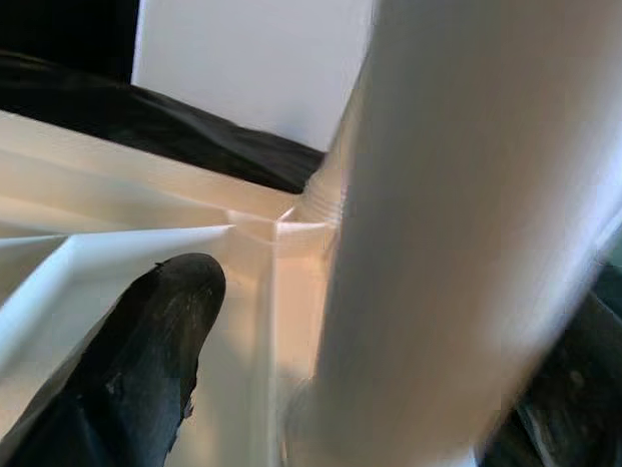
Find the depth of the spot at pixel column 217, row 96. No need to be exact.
Approximately 58 cm.
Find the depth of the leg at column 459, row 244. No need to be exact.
Approximately 5 cm.
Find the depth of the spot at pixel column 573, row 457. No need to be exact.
Approximately 6 cm.
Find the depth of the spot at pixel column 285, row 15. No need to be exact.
Approximately 55 cm.
